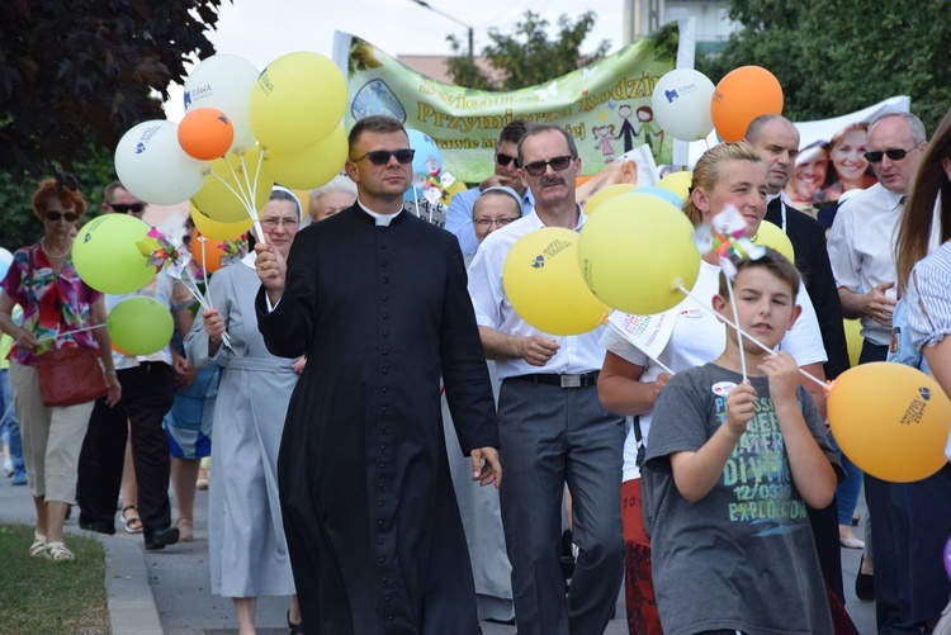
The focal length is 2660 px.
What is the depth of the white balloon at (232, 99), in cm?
1038.1
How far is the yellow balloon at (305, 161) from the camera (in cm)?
1059.3
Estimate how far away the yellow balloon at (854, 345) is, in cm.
1428.8
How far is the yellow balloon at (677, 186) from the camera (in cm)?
1236.4
